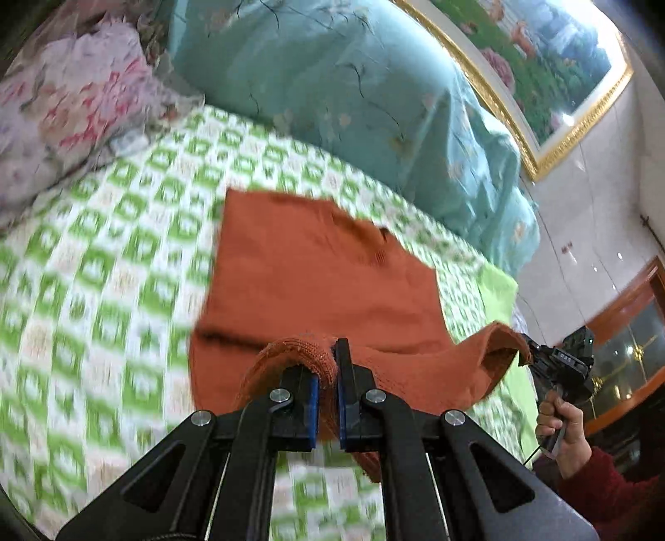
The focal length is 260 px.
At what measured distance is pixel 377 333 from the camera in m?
0.361

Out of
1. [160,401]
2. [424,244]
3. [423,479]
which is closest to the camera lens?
[423,479]

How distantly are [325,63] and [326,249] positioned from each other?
32.2cm

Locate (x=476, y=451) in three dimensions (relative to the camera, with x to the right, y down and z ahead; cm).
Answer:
(4.2, 4.9, 5.0)

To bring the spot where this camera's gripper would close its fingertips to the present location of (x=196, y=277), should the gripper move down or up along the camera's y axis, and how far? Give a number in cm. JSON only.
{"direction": "up", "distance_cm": 3.5}

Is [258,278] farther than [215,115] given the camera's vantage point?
No

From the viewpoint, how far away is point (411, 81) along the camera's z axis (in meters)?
0.338

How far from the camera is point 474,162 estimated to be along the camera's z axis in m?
0.499

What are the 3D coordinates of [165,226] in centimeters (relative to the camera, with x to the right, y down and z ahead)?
(-19.1, -6.1, 25.2)

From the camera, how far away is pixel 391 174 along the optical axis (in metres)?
0.513

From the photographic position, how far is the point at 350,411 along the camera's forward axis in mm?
71

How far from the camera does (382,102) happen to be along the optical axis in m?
0.375

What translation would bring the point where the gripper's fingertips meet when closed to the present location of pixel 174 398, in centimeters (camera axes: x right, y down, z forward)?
(-13.4, 7.1, 4.6)

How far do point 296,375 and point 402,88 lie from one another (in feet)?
1.570

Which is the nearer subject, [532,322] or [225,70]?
[225,70]

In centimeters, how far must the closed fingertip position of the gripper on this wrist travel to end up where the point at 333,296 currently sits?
19.7

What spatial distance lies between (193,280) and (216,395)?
0.124m

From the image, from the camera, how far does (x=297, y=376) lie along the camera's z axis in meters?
0.089

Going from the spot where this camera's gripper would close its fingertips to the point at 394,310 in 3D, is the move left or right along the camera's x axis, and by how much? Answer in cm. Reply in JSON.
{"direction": "right", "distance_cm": 11.4}

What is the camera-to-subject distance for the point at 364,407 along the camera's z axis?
0.238 feet

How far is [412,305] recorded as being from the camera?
47.5 cm

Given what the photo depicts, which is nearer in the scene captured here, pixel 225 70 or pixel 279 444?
pixel 279 444

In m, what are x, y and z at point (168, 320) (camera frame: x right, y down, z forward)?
(-0.155, 0.041, 0.212)

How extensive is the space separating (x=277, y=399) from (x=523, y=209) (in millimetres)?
995

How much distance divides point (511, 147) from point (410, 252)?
446 mm

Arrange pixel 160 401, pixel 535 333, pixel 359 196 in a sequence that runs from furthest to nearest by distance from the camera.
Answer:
1. pixel 535 333
2. pixel 359 196
3. pixel 160 401

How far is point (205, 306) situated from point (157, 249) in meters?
0.093
